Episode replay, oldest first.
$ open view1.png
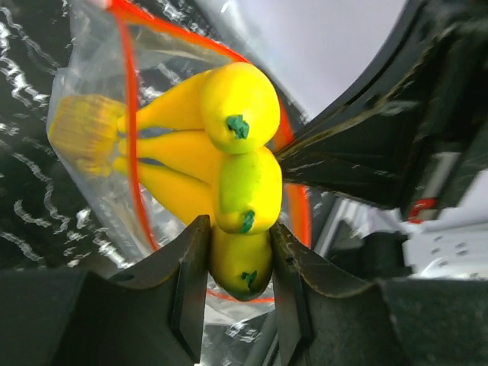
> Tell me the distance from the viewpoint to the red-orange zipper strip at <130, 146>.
19.0 centimeters
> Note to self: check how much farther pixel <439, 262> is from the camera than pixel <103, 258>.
5.5 centimeters
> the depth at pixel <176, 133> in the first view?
16.6 centimeters
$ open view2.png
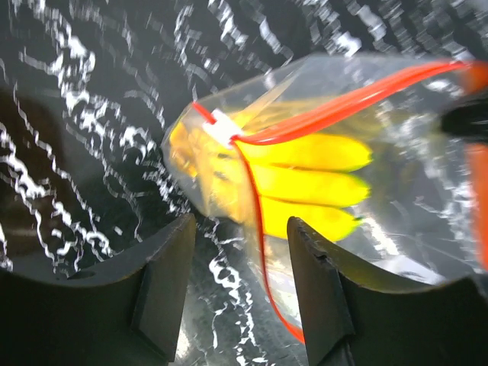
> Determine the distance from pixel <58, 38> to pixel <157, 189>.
23.5 centimeters
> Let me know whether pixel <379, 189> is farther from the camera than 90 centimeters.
No
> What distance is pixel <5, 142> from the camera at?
35.0 centimeters
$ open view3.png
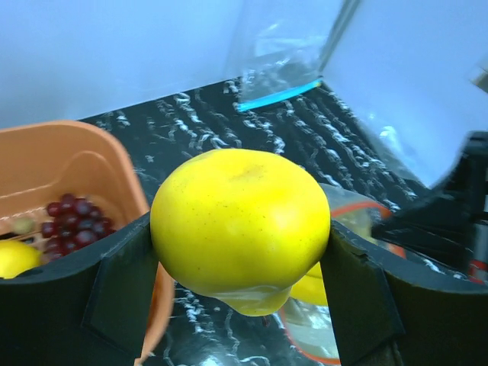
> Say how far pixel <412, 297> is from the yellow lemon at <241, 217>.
5.5 centimeters
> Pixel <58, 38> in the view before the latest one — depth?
37.6 centimeters
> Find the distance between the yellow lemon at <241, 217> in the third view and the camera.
10.1 centimeters
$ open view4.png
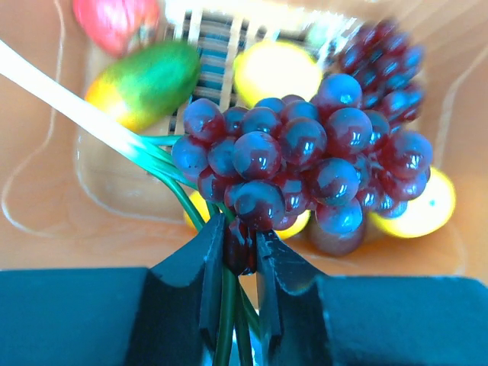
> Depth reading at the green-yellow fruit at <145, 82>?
22.4 centimeters
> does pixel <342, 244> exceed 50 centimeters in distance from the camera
No
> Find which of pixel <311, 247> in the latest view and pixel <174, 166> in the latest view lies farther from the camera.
Pixel <311, 247> in the latest view
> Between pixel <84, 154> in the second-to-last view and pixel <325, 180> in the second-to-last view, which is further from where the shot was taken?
Pixel <325, 180> in the second-to-last view
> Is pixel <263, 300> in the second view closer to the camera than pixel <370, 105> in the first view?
No
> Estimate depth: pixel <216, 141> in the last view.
13.7 centimeters
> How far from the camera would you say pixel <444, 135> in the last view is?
27.7 centimeters
